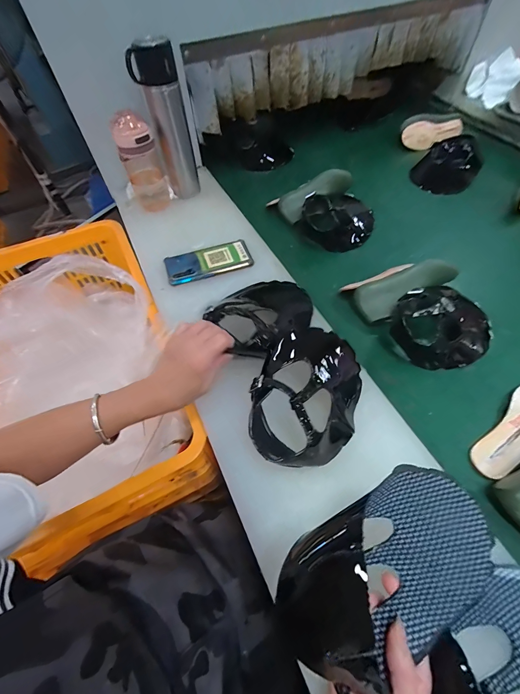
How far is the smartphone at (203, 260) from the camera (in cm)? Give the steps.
Edges: (166, 274), (249, 253)
Physical size parallel to the image plane ~ 16.6 cm
Size in pixels = sqrt((249 - 166)**2 + (274 - 253)**2) = 86 px
Focal length ~ 300 px
Distance = focal length * physical size / size in pixels = 300 * 16.6 / 86 = 57.9 cm
